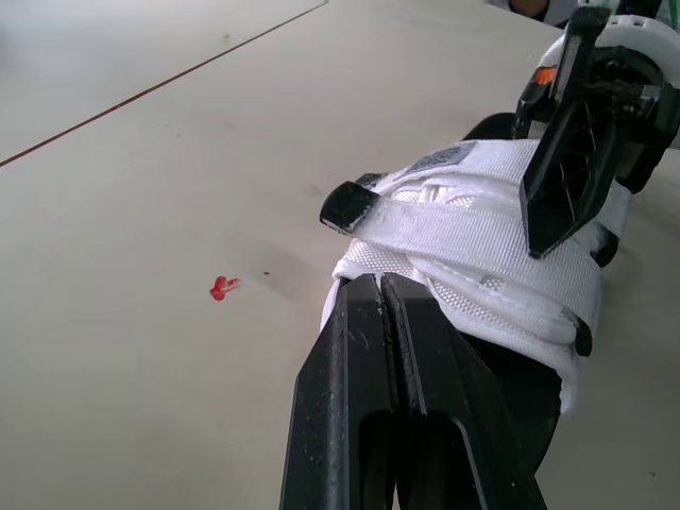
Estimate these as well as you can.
Prompt: Find the distance between point (519,260) and point (510,207). I need it in centimeters.
Response: about 2.4 cm

Prompt: Find the distance between point (521,189) and point (505,282). I need it in centimeters.
Response: about 3.7 cm

Prompt: Find the distance between point (523,155) and point (419,327). I need it in centimeters.
Response: about 12.5 cm

Prompt: Which is further into the scene, point (419,327) or point (505,282)?
Response: point (505,282)

Prompt: Say whether point (523,155) sits closer to the lens than point (201,63) does. Write 1 for yes and 0 for no.
Response: 1

